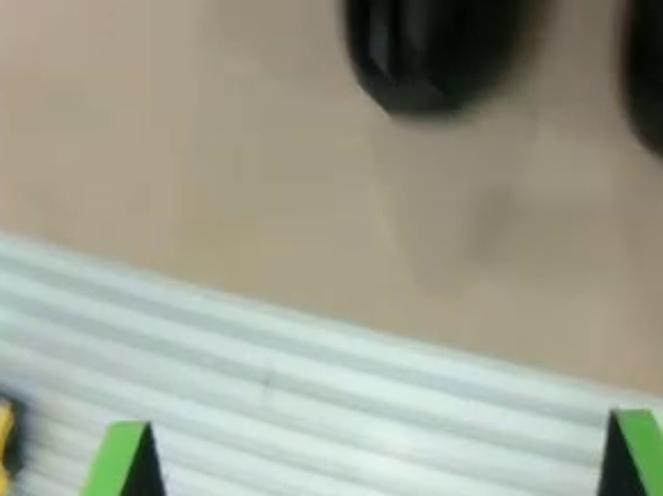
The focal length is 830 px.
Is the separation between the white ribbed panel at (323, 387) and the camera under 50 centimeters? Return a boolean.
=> False
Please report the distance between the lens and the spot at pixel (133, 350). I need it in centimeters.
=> Approx. 63.3 centimeters.
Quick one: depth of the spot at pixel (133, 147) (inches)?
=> Approx. 17.2 inches.
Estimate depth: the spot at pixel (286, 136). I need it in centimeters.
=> Approx. 40.9 centimeters.
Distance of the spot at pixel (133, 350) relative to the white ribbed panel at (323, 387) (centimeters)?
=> Approx. 15.5 centimeters.
